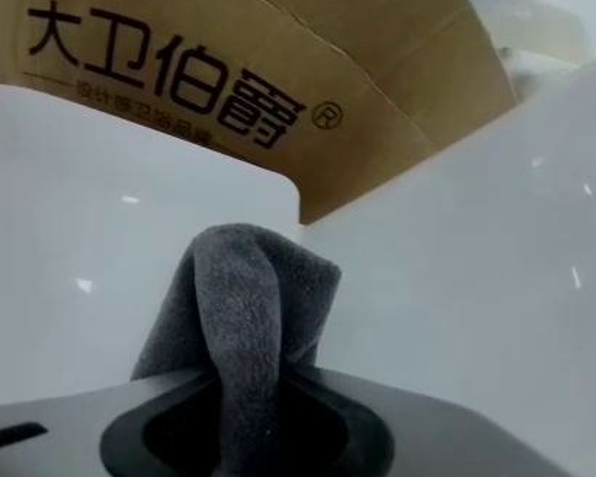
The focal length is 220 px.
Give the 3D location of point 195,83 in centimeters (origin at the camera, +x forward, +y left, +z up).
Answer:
(19.4, 10.1, 17.0)

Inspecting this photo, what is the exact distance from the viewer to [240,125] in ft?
0.81

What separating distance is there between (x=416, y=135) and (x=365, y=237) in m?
0.18

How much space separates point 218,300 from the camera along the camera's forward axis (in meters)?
0.09

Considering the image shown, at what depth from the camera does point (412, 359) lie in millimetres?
115

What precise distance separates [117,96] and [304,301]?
302 millimetres

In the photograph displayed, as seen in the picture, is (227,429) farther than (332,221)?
No

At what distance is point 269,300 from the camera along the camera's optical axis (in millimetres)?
96

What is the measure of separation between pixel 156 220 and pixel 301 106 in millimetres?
199

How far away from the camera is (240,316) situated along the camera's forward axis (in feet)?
0.29

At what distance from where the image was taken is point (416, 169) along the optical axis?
160 millimetres

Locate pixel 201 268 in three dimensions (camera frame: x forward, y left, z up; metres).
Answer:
(0.092, 0.043, -0.013)

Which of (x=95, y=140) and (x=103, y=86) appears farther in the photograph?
(x=103, y=86)

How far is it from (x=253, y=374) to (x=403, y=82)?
286 millimetres

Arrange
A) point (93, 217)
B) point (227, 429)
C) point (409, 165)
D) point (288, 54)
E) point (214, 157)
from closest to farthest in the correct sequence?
point (227, 429)
point (93, 217)
point (214, 157)
point (288, 54)
point (409, 165)

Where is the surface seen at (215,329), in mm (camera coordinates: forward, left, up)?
(85, 34, -39)

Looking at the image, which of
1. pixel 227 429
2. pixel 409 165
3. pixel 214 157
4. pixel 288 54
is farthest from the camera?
pixel 409 165

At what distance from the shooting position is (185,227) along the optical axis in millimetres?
137

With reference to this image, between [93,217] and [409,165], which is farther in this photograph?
[409,165]

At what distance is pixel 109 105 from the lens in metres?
0.19

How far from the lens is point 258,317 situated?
0.09 meters

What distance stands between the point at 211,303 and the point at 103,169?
0.406 ft

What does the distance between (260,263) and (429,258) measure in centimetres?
10.2
